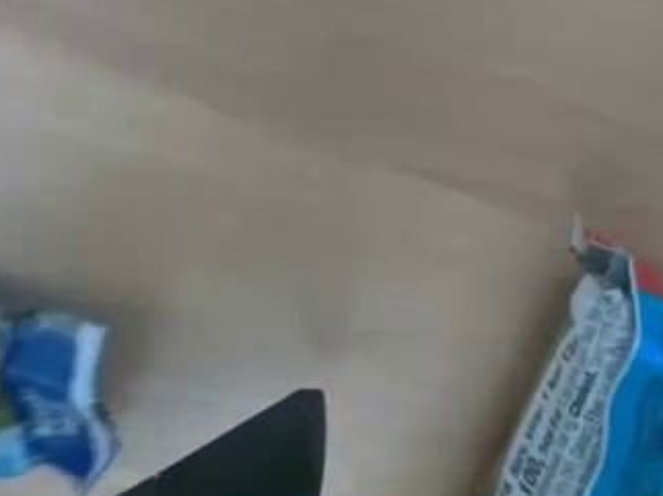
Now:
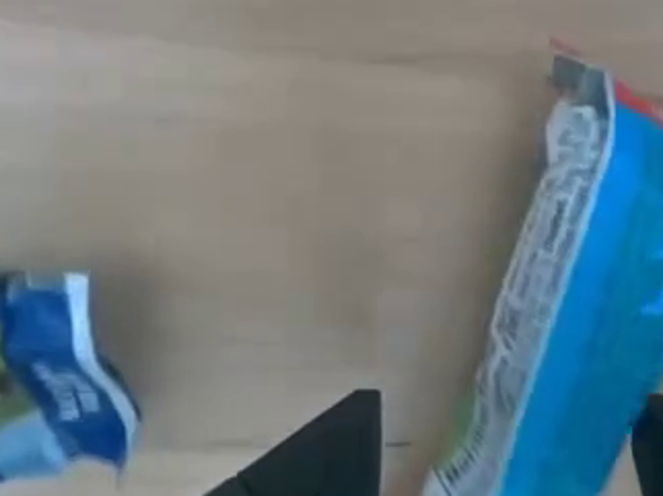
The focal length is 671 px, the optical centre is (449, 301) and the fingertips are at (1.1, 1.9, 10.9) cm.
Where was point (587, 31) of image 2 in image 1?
[621, 199]
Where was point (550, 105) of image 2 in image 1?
[577, 276]
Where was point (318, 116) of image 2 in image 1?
[352, 213]
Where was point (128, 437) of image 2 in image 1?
[98, 462]
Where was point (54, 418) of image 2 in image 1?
[29, 435]
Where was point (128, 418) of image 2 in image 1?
[103, 448]
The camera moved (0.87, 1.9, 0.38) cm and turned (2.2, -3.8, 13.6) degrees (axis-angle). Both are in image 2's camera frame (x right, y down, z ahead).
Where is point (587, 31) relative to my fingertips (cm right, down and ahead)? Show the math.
Same point in image 1: (621, 199)
Lens distortion: small
With the camera's turn undone = (621, 199) rotated by (-2.2, 3.8, -13.6) degrees = (641, 180)
Shift in y = 180 - 31 = 149 px
Pixels from centre = 180 - 301 = -121 px
Depth = (focal length * move down - pixels from centre * move ahead) / shift = (671 * 1.9 - (-121) * 0.38) / 149 = (1274.9 - (-45.98)) / 149 = 1320.88 / 149 = 8.9 cm
Right of the camera = (x - centre x) * depth / focal length = (587 - 449) * 8.9 / 671 = 1.8 cm
Down from the camera = (y - centre y) * depth / focal length = (31 - 301) * 8.9 / 671 = -3.6 cm
Offset = (right, down, depth) - fingertips = (1.8, -3.6, 8.9) - (1.1, 1.9, 10.9) = (0.7, -5.5, -2.0) cm
Between the fingers? no
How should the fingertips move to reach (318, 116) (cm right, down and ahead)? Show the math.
Same point in image 1: (352, 213)
Lens distortion: small
With the camera's turn undone = (352, 213) rotated by (-2.2, 3.8, -13.6) degrees = (382, 259)
Shift in y = 259 - 116 = 143 px
Pixels from centre = 259 - 301 = -42 px
Depth = (focal length * move down - pixels from centre * move ahead) / shift = (671 * 1.9 - (-42) * 0.38) / 143 = (1274.9 - (-15.96)) / 143 = 1290.86 / 143 = 9.0 cm
Right of the camera = (x - centre x) * depth / focal length = (318 - 449) * 9.0 / 671 = -1.8 cm
Down from the camera = (y - centre y) * depth / focal length = (116 - 301) * 9.0 / 671 = -2.5 cm
Offset = (right, down, depth) - fingertips = (-1.8, -2.5, 9.0) - (1.1, 1.9, 10.9) = (-2.9, -4.4, -1.9) cm
Between the fingers? no
